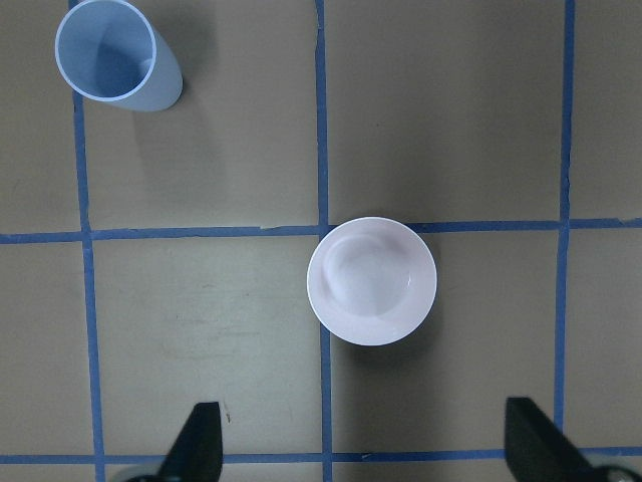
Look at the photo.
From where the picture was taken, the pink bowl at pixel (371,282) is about 0.47 meters away.
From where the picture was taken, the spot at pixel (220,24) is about 0.45 meters away.
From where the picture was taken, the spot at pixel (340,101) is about 0.46 meters away.
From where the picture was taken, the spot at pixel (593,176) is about 0.46 meters away.
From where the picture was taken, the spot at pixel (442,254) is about 0.47 meters away.
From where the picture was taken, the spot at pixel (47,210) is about 0.47 meters away.
